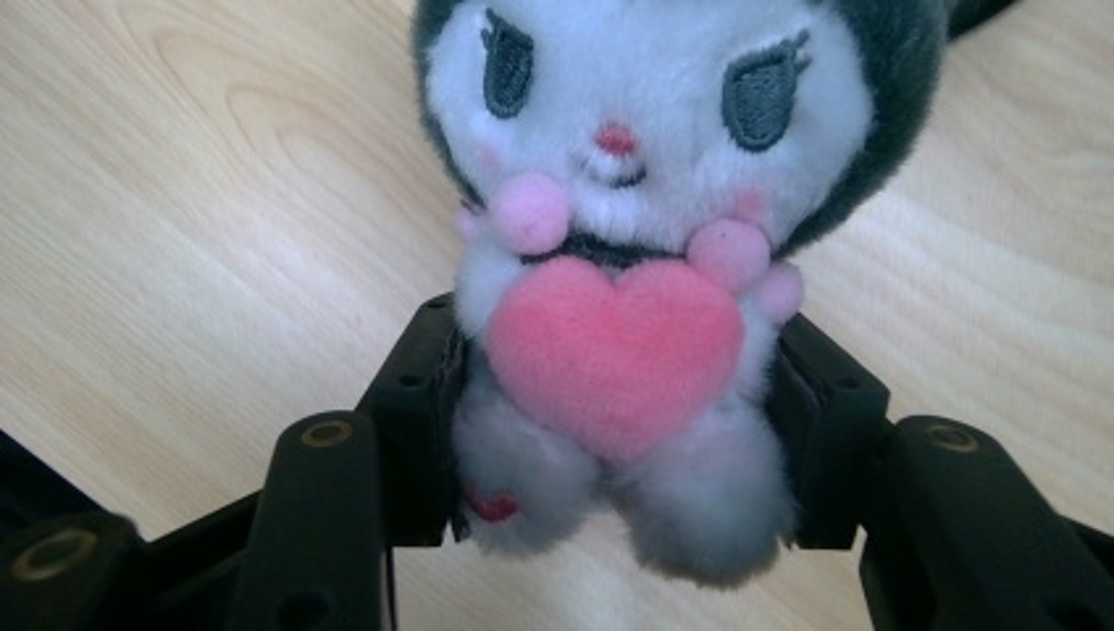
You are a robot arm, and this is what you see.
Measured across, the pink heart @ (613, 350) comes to 25 mm.
